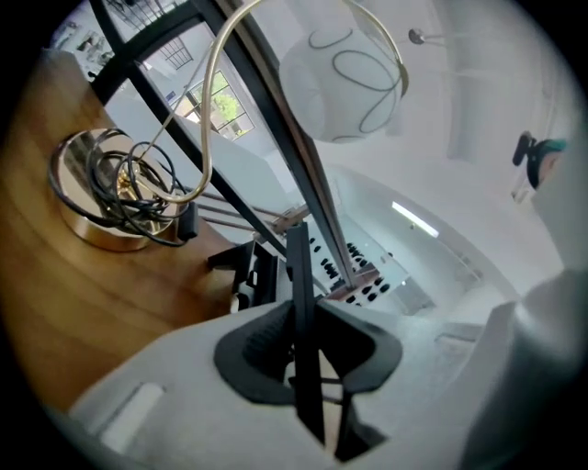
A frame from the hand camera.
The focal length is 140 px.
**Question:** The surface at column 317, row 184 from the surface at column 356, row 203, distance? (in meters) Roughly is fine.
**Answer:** About 4.8m.

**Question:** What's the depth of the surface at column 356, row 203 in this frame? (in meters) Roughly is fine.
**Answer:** About 4.7m.

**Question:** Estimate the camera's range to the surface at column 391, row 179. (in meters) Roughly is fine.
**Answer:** About 1.8m.

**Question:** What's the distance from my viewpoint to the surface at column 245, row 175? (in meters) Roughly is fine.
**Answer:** About 1.7m.

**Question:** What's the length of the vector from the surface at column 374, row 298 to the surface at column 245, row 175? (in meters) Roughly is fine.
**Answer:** About 3.8m.

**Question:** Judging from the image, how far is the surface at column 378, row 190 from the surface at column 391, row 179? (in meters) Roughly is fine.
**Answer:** About 0.3m.

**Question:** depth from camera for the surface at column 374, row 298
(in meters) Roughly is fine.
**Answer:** About 3.0m.

